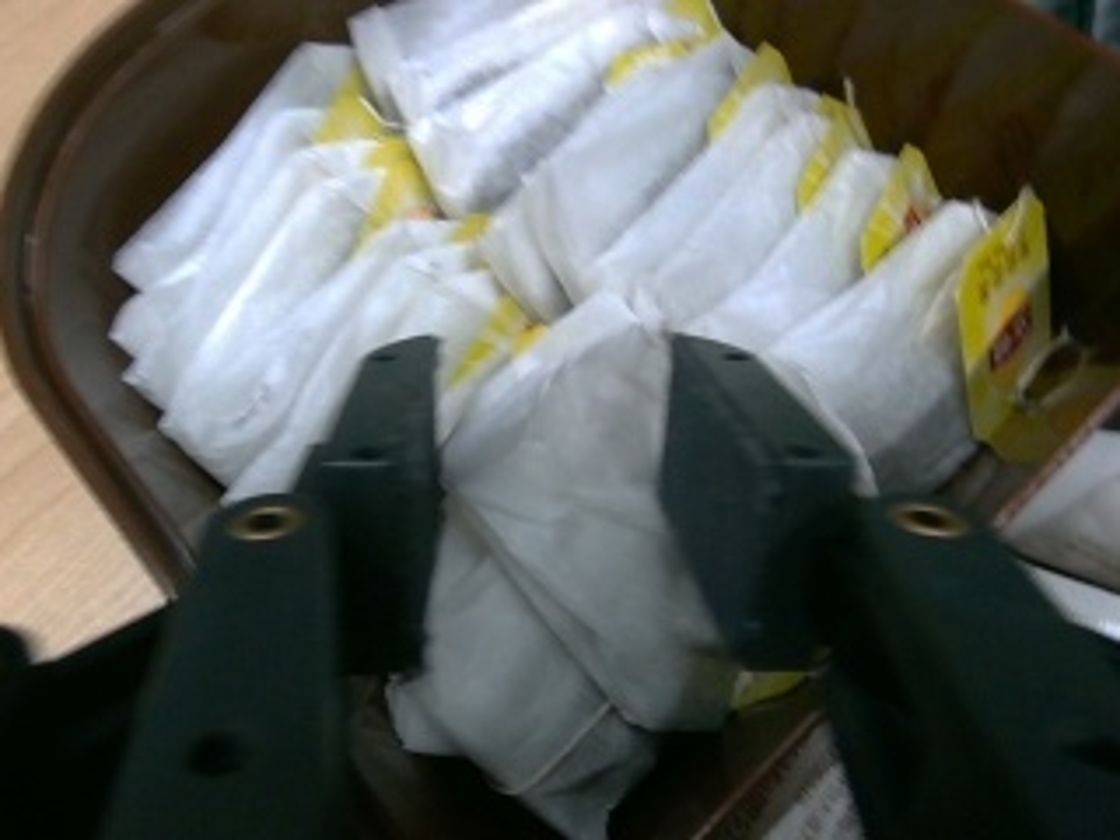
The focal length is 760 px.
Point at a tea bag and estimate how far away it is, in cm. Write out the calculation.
Location: (810, 271)
Edges: (782, 239), (839, 291)
Apparent size = sqrt((839 - 782)^2 + (291 - 239)^2) = 77 px
Real size: about 1.1 cm
Distance from the camera = focal length * real size / apparent size = 760 * 1.1 / 77 = 10.9 cm
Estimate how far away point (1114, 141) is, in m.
0.100
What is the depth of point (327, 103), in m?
0.131
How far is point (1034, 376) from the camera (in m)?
0.118
